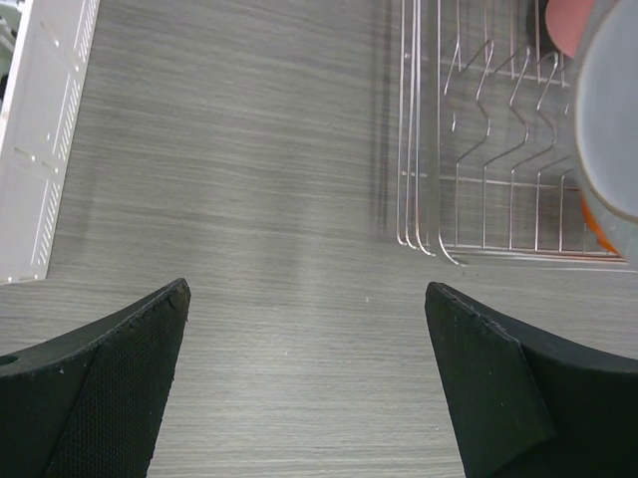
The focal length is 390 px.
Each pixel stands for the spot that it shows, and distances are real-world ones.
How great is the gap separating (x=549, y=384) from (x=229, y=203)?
0.292 metres

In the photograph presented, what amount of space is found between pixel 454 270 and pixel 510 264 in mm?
67

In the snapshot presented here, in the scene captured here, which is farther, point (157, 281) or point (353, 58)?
point (353, 58)

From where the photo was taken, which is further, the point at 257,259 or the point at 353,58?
the point at 353,58

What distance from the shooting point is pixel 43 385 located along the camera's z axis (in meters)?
0.068

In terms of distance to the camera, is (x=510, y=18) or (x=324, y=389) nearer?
(x=324, y=389)

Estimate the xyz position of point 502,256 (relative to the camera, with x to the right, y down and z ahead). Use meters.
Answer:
(0.186, 0.016, 0.397)

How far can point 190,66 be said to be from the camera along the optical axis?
33.1cm

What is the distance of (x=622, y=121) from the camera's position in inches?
8.26

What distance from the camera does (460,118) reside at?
0.392 meters

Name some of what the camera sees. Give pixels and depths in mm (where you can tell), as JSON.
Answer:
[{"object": "silver wire dish rack", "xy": [478, 199]}, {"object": "grey wood-grain bench", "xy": [229, 179], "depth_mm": 334}]

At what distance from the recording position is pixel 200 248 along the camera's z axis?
326mm

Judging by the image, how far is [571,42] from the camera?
0.369 meters

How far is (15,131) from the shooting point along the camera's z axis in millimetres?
227

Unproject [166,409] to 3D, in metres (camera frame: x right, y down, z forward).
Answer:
(-0.124, 0.136, 0.314)

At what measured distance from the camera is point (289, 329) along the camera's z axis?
13.41 inches

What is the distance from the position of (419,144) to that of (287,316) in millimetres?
205

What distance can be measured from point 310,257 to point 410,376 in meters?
0.147
